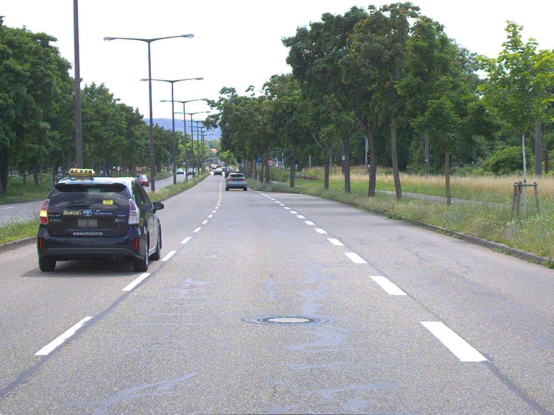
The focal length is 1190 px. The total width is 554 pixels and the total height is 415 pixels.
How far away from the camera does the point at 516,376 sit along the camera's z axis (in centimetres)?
961

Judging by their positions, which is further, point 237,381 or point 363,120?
point 363,120

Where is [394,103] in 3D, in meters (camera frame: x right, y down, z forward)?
(5.31, -4.70, 53.77)

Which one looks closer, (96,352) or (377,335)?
(96,352)

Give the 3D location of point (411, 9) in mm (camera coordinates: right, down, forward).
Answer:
(6013, -8843, 53056)

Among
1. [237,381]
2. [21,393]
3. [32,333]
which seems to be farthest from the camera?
[32,333]

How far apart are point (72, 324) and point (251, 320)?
1.96 meters

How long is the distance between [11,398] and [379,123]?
5920 cm

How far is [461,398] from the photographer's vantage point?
849 centimetres

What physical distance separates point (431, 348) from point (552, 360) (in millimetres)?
1140

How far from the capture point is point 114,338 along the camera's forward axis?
1148 centimetres

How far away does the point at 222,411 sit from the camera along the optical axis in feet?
26.1

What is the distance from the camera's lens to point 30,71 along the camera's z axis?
78296mm

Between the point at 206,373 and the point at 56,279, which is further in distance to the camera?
the point at 56,279

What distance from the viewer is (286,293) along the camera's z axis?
1615 cm

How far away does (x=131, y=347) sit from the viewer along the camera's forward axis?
1094cm

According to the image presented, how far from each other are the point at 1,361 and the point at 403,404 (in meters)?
3.66

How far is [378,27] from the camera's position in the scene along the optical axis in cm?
5373

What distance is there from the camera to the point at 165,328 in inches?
486

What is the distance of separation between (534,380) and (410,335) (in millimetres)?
2707

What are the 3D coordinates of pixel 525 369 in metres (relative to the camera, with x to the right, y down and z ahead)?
(2.09, 1.35, 9.93)

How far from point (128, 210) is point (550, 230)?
10.4 meters

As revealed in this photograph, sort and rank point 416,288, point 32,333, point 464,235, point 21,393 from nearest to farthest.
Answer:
1. point 21,393
2. point 32,333
3. point 416,288
4. point 464,235
